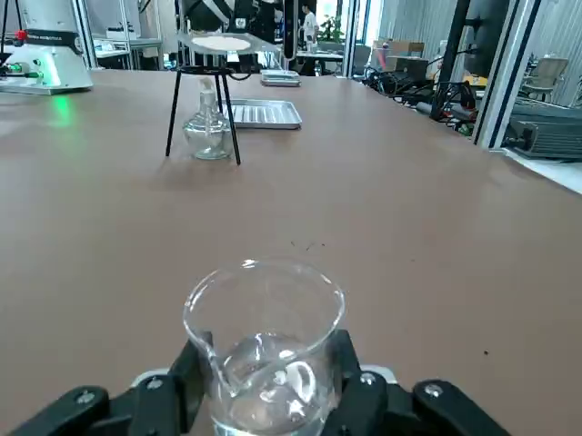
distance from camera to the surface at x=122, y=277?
272 mm
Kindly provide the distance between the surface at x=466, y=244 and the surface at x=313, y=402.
269 mm
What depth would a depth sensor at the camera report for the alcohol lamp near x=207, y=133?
503 mm
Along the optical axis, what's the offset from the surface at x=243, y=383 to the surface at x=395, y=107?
903 mm
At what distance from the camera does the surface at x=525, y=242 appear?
357 mm
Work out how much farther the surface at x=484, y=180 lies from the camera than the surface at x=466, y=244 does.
169 mm
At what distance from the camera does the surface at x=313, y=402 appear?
139 mm
